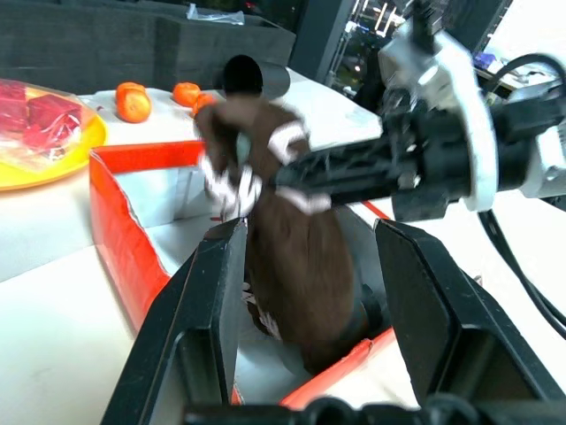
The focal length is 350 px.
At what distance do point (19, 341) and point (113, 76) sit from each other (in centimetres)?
43.4

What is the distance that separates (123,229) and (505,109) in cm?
21.0

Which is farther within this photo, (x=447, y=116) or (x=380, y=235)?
(x=447, y=116)

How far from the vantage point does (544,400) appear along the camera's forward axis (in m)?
0.054

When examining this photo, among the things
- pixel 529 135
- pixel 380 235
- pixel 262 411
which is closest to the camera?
pixel 262 411

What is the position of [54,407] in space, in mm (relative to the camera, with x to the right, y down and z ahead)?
(-123, 105, 185)

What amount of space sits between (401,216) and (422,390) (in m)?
0.112

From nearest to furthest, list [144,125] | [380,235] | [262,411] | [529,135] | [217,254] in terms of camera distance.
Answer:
[262,411]
[217,254]
[380,235]
[529,135]
[144,125]

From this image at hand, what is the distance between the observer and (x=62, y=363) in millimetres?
204

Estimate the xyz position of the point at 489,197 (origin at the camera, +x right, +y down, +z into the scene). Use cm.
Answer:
(9.4, -0.7, 16.0)

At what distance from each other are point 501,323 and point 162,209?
285mm

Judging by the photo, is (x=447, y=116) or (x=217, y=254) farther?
(x=447, y=116)

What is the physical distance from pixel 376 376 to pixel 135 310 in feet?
0.574

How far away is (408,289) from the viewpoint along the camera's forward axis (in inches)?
3.12

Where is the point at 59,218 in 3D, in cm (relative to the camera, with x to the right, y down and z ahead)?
(-19.1, 0.5, 29.4)

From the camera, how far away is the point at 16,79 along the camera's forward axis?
42.1 centimetres

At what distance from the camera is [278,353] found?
0.254 m

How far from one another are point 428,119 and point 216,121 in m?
0.119

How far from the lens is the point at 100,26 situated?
45.9 cm

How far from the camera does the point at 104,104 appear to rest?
19.51 inches

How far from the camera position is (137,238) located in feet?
0.643

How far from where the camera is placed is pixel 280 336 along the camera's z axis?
0.733ft
